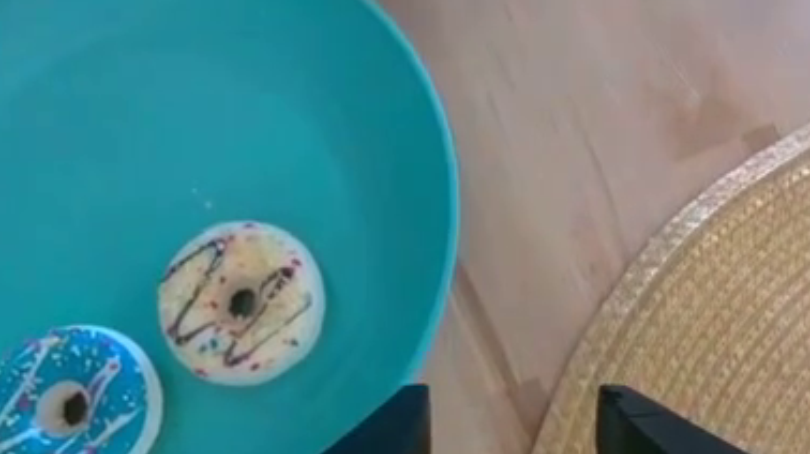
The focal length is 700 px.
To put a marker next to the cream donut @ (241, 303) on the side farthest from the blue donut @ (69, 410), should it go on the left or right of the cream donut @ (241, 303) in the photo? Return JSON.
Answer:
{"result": "right"}
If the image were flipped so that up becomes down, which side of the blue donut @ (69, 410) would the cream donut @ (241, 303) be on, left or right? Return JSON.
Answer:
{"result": "right"}
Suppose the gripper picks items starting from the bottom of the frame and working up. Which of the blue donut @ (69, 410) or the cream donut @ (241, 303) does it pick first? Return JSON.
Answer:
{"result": "the blue donut"}
